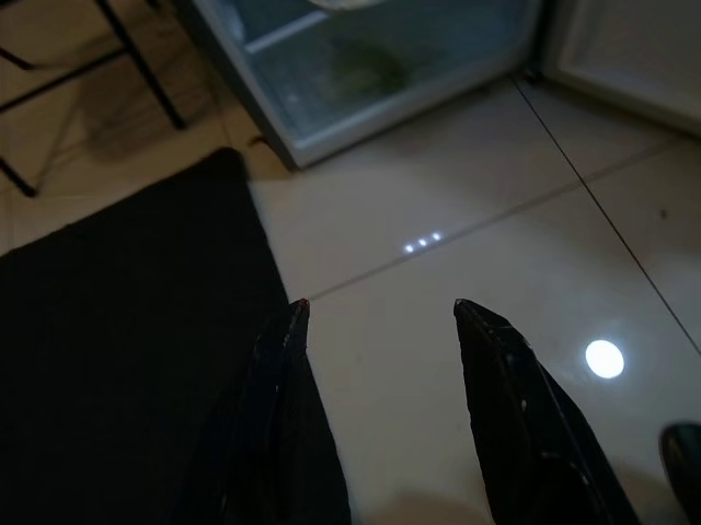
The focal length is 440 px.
> Which has the lower depth value, pixel (650,315) or pixel (389,113)?
Pixel (650,315).
> Work out how far pixel (468,228) is from the camera's viewpoint. Give it in cm. A rough figure will do.
62 centimetres.
> How far does pixel (148,136) lie from the point of view of this shot? Give it in cm. A rough figure will do.
80 centimetres.
